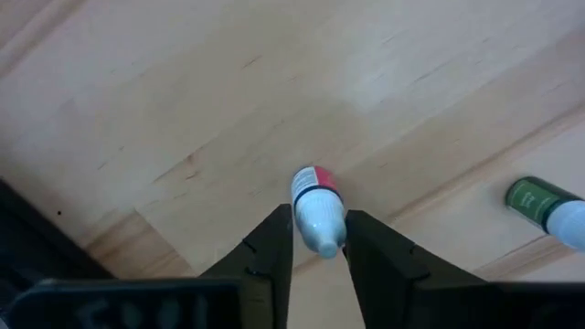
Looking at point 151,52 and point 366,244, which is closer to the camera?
point 366,244

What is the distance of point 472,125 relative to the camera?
12.7 centimetres

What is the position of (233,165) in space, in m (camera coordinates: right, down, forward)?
(-0.026, -0.001, 0.126)

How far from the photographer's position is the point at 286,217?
9.2 cm

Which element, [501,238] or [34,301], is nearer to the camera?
[34,301]

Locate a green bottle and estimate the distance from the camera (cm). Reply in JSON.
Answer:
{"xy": [541, 203], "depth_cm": 12.1}

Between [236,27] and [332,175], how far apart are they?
2.73 inches

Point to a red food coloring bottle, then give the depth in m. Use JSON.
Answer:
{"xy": [316, 203], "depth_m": 0.101}

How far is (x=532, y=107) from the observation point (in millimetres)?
126

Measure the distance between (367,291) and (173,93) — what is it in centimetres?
9.9

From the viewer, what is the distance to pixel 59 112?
0.12 meters

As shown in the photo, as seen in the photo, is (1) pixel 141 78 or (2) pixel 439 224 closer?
(1) pixel 141 78

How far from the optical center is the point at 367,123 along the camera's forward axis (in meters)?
0.12

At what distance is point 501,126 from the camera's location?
12.8 cm

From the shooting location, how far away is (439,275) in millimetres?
60

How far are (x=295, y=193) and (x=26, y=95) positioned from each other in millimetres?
110

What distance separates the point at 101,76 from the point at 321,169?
0.306 feet

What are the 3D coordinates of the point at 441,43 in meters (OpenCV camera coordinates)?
(0.058, -0.049, 0.115)

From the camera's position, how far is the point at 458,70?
0.12m
